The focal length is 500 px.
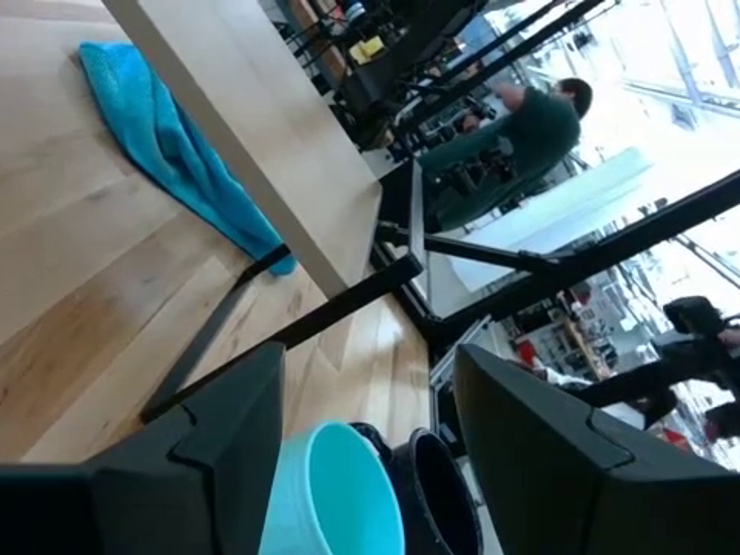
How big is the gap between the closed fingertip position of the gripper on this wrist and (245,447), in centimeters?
4.1

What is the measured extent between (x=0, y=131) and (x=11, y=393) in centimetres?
16.9

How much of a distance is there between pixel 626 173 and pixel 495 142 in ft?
7.651

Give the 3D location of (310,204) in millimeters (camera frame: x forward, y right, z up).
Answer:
(244, -30, 36)

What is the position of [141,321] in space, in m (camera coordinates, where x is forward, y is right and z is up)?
(0.315, -0.149, -0.029)

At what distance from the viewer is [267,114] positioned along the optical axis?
25.8cm

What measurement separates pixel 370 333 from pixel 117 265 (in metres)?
0.380

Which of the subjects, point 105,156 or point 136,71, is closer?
point 105,156

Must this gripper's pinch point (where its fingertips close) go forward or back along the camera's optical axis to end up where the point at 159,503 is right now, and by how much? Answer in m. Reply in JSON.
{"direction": "back", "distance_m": 0.061}

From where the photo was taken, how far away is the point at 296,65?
380mm

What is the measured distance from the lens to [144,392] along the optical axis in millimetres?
289

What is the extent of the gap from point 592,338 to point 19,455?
13.188ft

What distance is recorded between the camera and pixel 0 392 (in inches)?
8.49

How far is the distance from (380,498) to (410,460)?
0.196ft

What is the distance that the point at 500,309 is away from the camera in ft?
2.743

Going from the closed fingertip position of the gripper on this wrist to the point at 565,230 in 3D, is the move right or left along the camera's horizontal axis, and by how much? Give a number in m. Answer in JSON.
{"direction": "right", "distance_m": 1.488}

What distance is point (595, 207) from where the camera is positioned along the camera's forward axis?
3840mm

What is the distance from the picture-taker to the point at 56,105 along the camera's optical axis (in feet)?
1.127

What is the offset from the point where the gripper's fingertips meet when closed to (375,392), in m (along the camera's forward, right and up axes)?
(0.463, 0.003, -0.111)

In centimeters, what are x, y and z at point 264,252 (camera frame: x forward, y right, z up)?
(48.7, -10.5, 2.5)

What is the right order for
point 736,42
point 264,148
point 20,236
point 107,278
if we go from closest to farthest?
point 264,148 → point 20,236 → point 107,278 → point 736,42

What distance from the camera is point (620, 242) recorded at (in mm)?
775

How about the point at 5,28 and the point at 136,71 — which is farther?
the point at 136,71

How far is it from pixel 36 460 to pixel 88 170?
0.208 metres

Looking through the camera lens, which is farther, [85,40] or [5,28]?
[85,40]

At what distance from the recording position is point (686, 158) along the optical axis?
380.1cm

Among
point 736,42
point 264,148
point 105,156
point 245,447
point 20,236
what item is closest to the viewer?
point 245,447
